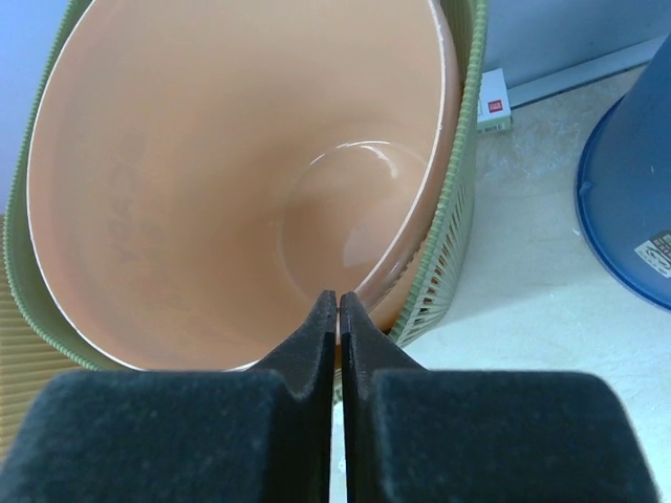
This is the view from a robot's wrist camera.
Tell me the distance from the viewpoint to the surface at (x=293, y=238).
0.342 m

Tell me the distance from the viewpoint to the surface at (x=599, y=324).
0.379 m

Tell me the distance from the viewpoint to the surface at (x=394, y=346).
0.094 m

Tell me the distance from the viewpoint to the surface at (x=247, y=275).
0.311 m

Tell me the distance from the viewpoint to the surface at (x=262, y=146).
0.316 m

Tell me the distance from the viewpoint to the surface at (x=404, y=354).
0.089 m

